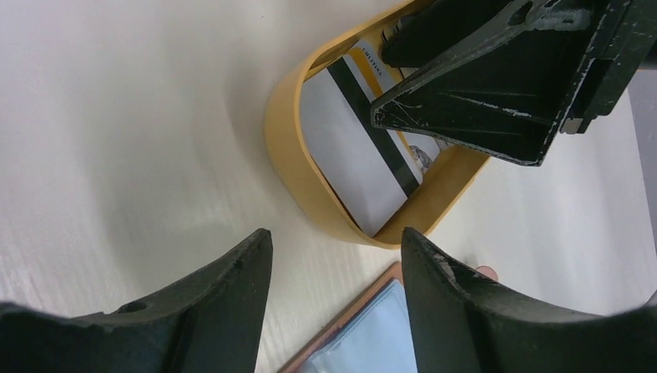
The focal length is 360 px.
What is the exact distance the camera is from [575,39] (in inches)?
4.93

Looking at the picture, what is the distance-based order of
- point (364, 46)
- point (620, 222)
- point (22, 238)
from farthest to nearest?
point (620, 222)
point (364, 46)
point (22, 238)

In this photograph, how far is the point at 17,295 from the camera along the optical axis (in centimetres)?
13.0

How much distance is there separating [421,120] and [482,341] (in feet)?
0.41

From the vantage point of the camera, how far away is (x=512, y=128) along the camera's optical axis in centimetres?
15.8

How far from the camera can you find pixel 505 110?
153 mm

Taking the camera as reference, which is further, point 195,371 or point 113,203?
point 113,203

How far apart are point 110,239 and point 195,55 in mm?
88

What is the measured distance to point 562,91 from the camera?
13.6 centimetres

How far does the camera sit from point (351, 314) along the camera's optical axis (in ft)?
0.65

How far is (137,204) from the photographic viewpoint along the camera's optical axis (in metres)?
0.15

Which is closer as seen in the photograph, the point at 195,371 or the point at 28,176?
the point at 195,371

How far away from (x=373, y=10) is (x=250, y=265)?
7.28 inches

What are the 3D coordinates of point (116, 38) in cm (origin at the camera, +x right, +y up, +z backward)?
(-8.8, 6.1, -15.2)

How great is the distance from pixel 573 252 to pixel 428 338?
32.0cm

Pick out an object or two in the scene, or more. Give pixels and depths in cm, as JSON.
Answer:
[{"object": "card holder", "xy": [373, 342], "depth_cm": 19.9}]

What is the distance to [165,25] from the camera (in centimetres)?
16.2

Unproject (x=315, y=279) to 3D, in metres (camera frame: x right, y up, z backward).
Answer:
(-0.007, -0.050, -0.192)
